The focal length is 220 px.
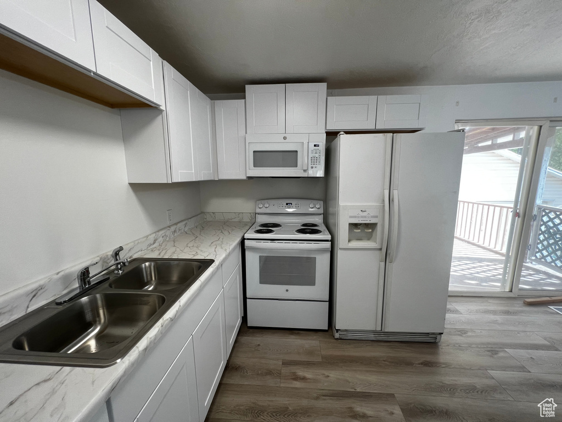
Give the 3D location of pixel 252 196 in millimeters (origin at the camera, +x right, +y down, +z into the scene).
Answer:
(-355, -172, 2686)

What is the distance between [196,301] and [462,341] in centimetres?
236

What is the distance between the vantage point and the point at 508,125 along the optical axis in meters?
2.42

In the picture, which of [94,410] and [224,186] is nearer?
[94,410]

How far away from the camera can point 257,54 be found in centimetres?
172

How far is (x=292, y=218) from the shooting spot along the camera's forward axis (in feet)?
8.38

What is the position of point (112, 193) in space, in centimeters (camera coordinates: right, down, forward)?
(-105, -11, 136)

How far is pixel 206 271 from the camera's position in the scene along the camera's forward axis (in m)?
1.25

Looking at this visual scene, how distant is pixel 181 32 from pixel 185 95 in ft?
1.23

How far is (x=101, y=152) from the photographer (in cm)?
128

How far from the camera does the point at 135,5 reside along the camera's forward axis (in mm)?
1208

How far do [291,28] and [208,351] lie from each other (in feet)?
6.83

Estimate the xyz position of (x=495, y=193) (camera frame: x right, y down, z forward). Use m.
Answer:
(2.52, -0.20, 2.56)

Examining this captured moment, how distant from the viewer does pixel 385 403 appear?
1.45 metres

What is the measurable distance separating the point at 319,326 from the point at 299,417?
2.59 ft

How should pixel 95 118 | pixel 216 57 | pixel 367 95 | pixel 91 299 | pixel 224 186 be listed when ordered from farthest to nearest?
1. pixel 224 186
2. pixel 367 95
3. pixel 216 57
4. pixel 95 118
5. pixel 91 299

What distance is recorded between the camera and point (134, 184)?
1.56m

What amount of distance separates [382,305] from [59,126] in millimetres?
2490

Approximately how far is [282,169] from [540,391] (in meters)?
2.53

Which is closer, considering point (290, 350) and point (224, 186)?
point (290, 350)

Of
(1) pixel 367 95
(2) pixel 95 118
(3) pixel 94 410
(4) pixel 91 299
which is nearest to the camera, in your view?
(3) pixel 94 410

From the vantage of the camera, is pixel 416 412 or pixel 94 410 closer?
pixel 94 410

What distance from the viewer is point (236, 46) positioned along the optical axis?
1617 mm
